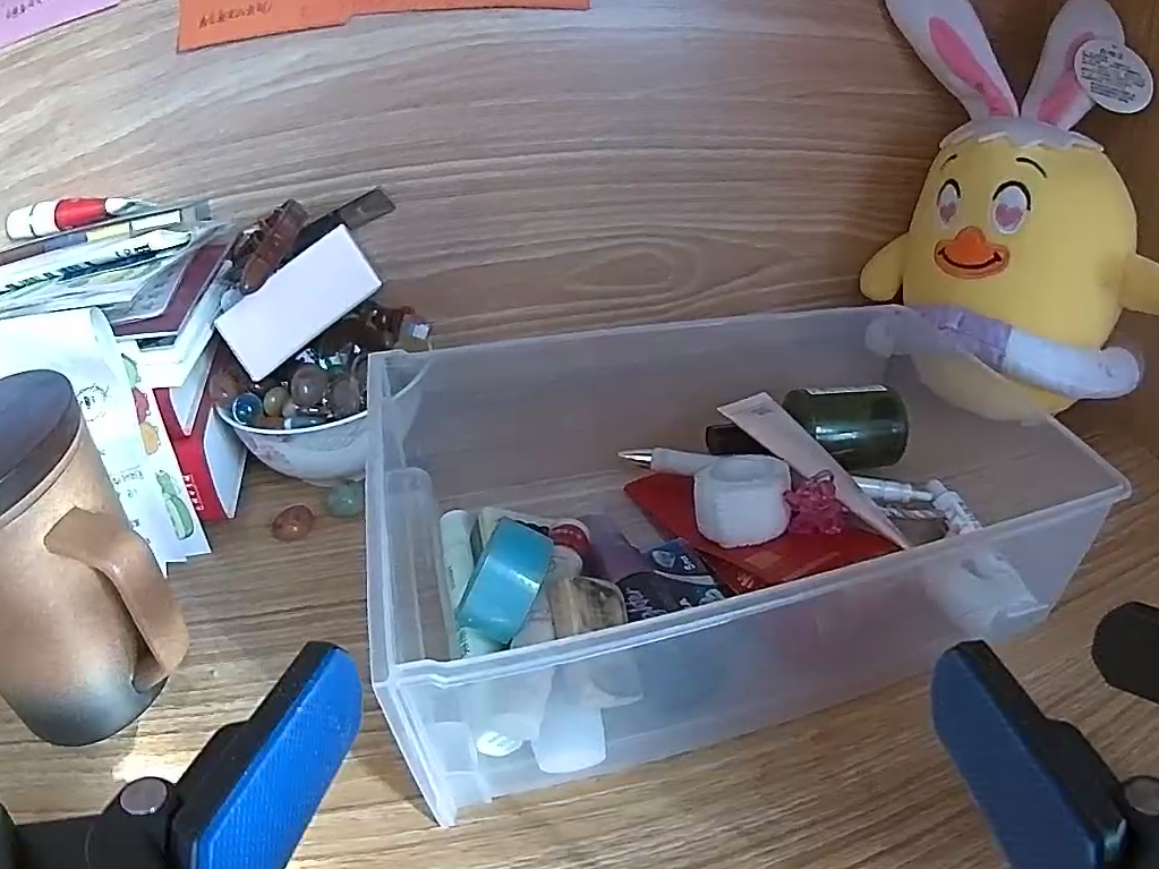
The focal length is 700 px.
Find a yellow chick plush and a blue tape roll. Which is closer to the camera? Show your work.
Yellow chick plush: at (1016, 263), depth ≈ 31.7 cm
Blue tape roll: at (512, 565), depth ≈ 20.7 cm
Depths: 20.7 < 31.7
Answer: blue tape roll
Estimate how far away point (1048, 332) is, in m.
0.313
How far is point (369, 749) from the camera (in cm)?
20.4
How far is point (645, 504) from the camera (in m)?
0.302
